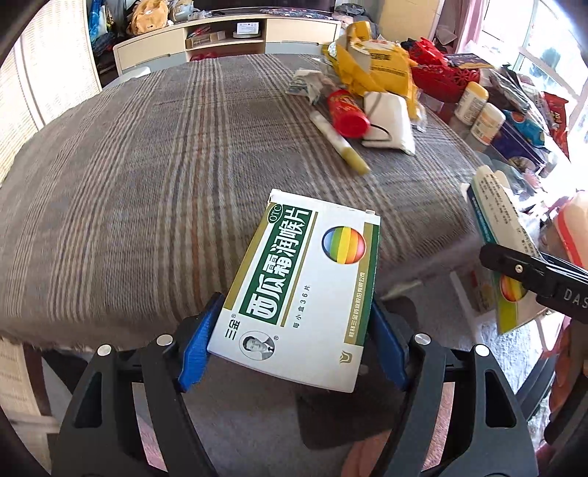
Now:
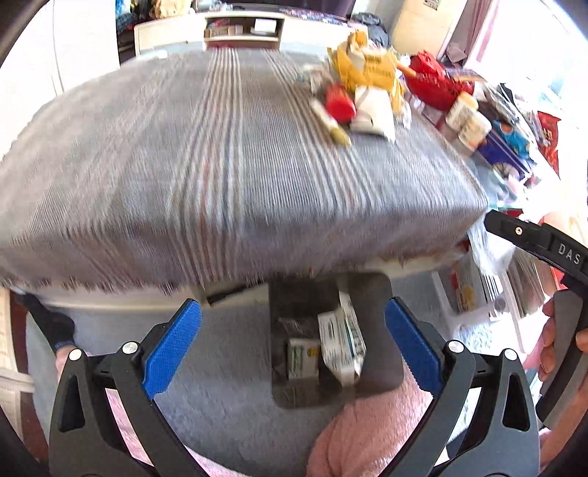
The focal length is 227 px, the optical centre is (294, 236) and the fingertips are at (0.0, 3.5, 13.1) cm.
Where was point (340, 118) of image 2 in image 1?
[351, 136]
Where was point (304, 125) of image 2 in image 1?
[308, 149]
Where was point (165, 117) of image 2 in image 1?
[139, 158]
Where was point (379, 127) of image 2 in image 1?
[397, 141]
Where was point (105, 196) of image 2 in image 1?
[84, 280]
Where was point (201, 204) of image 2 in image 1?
[194, 289]
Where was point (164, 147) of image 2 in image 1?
[140, 203]
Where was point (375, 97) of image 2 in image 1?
[390, 104]
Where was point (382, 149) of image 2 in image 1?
[404, 169]
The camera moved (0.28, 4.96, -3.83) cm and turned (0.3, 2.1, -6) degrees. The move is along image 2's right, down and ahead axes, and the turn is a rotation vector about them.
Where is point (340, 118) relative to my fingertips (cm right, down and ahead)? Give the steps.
Match in image 1: (351, 136)
Lens distortion: too large to triangulate
Depth ≈ 24.1 cm
Right of the camera ≈ 5.5 cm
Down from the camera ≈ -14.1 cm
From the fingertips = (right, down, depth) − fingertips = (5.5, -14.1, 24.1) − (0.0, 3.5, 13.1) = (5.5, -17.6, 11.0) cm
Between the fingers? no
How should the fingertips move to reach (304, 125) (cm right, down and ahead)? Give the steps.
Match in image 1: (308, 149)
Lens distortion: too large to triangulate
Depth ≈ 23.8 cm
Right of the camera ≈ 1.1 cm
Down from the camera ≈ -12.7 cm
From the fingertips = (right, down, depth) − fingertips = (1.1, -12.7, 23.8) − (0.0, 3.5, 13.1) = (1.1, -16.2, 10.7) cm
Between the fingers? no
